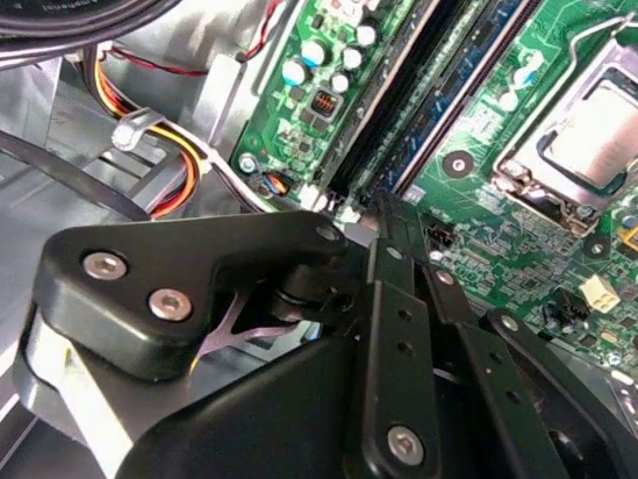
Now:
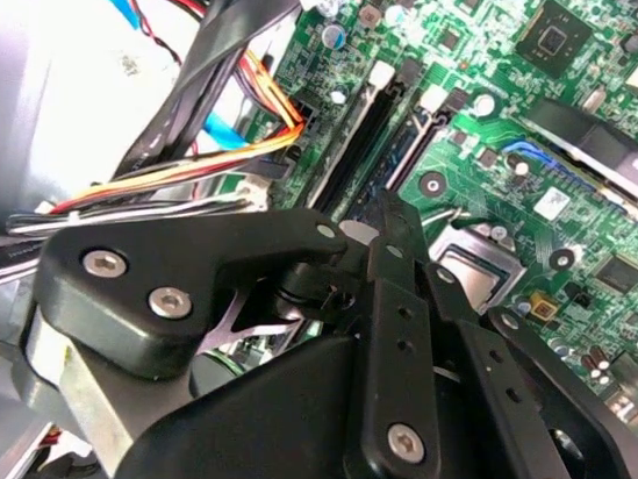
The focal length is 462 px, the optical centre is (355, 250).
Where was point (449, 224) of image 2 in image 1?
[612, 39]
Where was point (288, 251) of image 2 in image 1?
on the gripper
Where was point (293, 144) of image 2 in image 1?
out of view
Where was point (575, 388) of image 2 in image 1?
on the gripper
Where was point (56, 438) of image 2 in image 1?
hidden
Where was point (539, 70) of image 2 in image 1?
out of view
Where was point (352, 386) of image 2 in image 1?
on the gripper
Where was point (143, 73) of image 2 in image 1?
out of view
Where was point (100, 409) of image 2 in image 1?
on the gripper
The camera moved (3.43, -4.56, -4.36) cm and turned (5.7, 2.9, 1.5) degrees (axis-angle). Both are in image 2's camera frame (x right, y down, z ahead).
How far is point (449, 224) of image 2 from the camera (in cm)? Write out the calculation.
Match in image 1: (612, 39)
Lens distortion: small
Corrected for the turn = (612, 39) rotated by (-5.7, -2.9, -1.5) degrees = (568, 91)
Disparity in y = 91 - 224 = -133 px
Pixels from centre = 91 - 250 = -159 px
Depth = (focal length * move down - pixels from centre * move ahead) / disparity = (462 * (-4.56) - (-159) * (-4.36)) / (-133) = (-2106.72 - 693.24) / (-133) = -2799.96 / (-133) = 21.1 cm
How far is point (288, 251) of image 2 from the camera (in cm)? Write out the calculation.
Match in image 1: it moves with the camera, so can't triangulate
Estimated depth: about 10.5 cm
